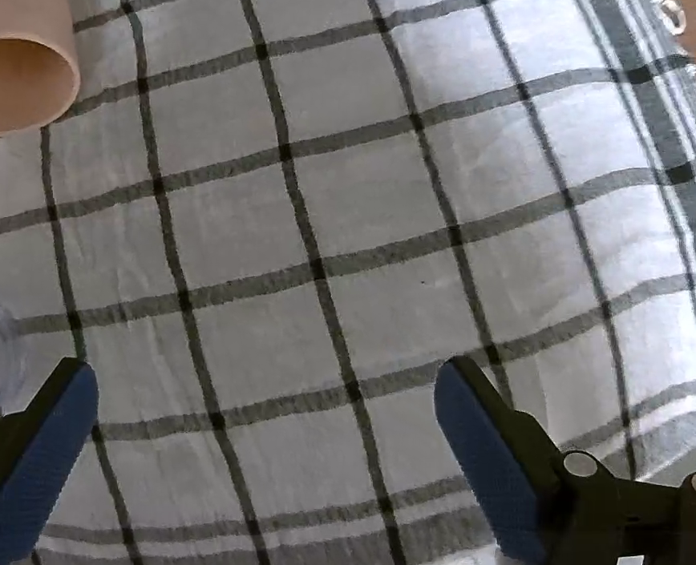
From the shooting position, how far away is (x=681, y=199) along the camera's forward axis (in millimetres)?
209

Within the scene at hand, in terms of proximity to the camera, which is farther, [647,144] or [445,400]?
[647,144]

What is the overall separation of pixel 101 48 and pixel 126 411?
0.179 meters

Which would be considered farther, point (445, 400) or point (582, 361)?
point (582, 361)

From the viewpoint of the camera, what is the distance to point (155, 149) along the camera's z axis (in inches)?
8.02

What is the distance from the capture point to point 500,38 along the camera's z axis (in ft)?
0.694

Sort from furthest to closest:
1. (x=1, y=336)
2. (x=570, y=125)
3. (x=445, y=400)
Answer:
(x=570, y=125) → (x=1, y=336) → (x=445, y=400)

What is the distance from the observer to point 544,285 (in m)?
0.205

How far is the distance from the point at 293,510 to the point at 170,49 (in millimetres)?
220

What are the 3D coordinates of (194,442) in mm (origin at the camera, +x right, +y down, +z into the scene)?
(-63, 70, 196)

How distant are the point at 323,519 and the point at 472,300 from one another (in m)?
0.112

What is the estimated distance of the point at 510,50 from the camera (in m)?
0.211

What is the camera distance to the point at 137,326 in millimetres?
198

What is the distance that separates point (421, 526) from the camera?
0.646ft

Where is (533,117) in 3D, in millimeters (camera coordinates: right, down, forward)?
(89, -73, 210)

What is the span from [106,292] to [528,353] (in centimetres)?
18.6

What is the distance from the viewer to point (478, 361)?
202 millimetres

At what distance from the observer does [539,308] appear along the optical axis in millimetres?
204

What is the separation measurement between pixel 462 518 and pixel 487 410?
132mm

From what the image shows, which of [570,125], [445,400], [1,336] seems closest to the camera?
[445,400]

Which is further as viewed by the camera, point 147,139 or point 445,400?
point 147,139

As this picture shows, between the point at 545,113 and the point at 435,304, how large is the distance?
104 mm

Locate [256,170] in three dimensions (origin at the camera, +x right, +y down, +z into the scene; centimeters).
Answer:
(-3.9, -4.8, 20.5)
